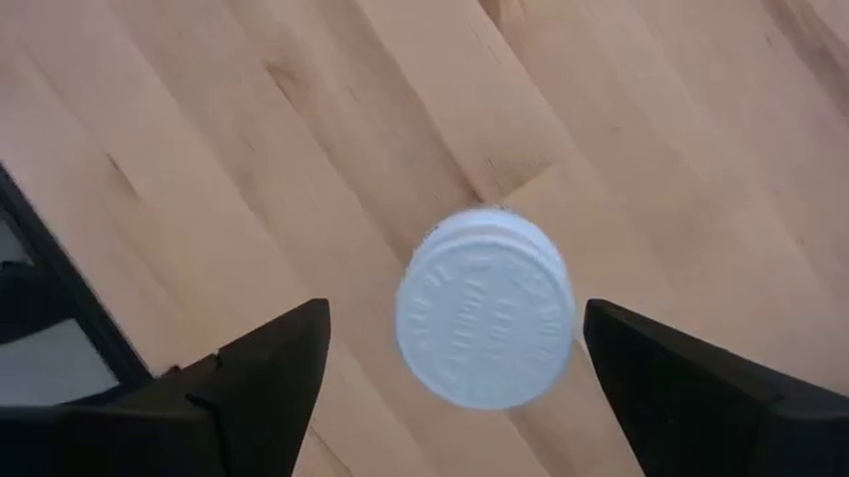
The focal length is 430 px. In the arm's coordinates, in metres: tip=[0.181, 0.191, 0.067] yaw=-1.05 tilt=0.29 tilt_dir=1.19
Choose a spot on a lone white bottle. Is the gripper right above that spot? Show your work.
Lone white bottle: pixel (484, 325)
Going straight down, the gripper lands at: (462, 314)
Offset right in the picture ~ 0.005 m
Offset up in the picture ~ 0.001 m
Picture right, in the arm's axes = (cos(yaw), sin(yaw)) = (cos(-1.05), sin(-1.05)) = (0.498, -0.867)
Picture up, in the arm's axes = (-sin(yaw), cos(yaw)) = (0.867, 0.498)
Move = offset right * picture right + offset up * picture up = 0.005 * (0.498, -0.867) + 0.001 * (0.867, 0.498) = (0.003, -0.004) m
Target = tip + move = (0.181, 0.191) + (0.003, -0.004) = (0.184, 0.187) m
Distance to move = sqrt(0.003**2 + (-0.004)**2) = 0.005 m
Lined up (within 0.02 m)? 0.005 < 0.02, so yes
